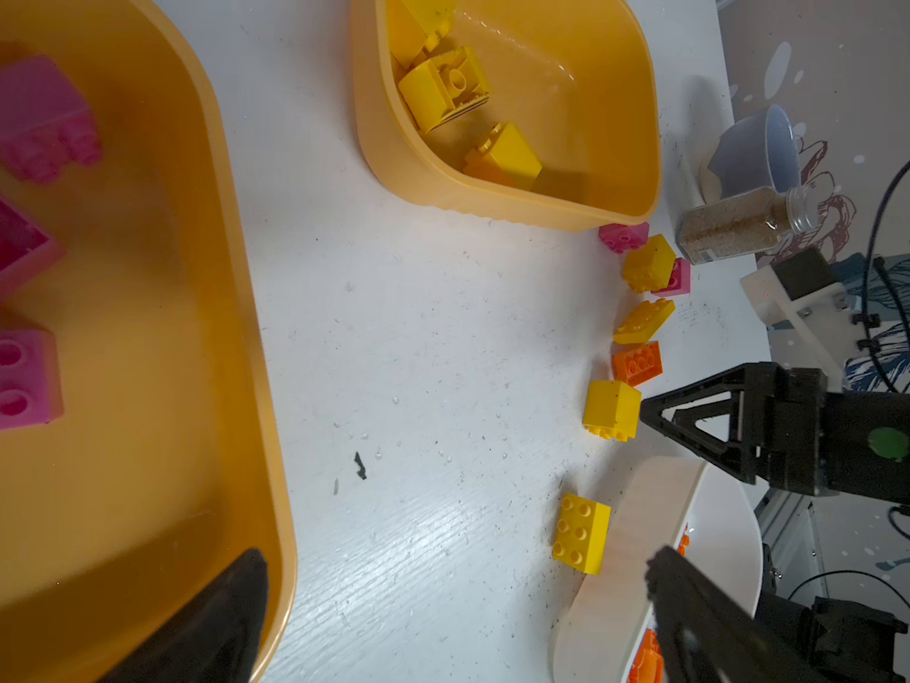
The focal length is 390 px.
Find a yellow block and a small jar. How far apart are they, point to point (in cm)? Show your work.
Yellow block: pixel (503, 161), depth: about 26.0 cm
Small jar: pixel (748, 222), depth: about 40.4 cm
Offset across the image: about 26.9 cm
Depth offset = 40.4 - 26.0 = 14.4 cm
Distance = sqrt(offset across the image^2 + depth offset^2) = sqrt(26.9^2 + 14.4^2) = 30.5 cm
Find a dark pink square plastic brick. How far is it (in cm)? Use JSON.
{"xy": [22, 105], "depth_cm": 13.3}
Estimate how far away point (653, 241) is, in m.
0.38
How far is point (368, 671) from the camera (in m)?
0.23
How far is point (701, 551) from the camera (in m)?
0.42
